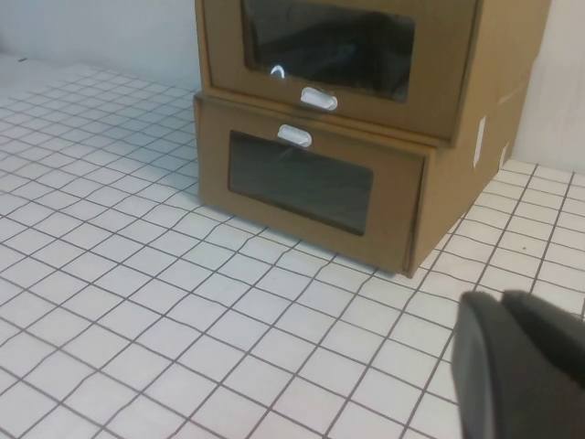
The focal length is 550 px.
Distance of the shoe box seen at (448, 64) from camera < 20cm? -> nope
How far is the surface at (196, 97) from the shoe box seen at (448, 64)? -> 0.283m
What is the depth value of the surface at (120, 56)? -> 1.136m
